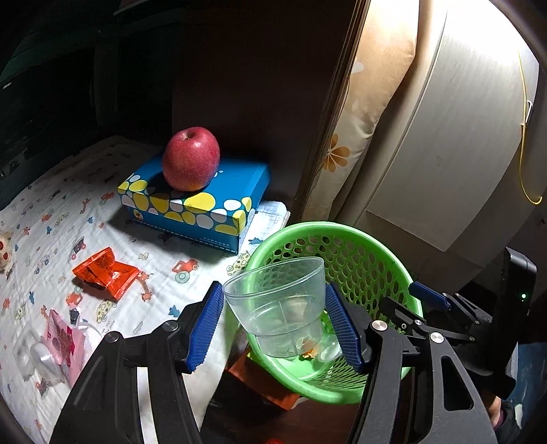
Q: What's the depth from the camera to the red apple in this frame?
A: 23.7cm
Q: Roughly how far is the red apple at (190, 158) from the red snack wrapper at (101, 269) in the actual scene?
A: 20.6cm
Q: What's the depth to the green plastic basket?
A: 35.3cm
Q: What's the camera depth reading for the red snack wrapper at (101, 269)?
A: 22.6cm
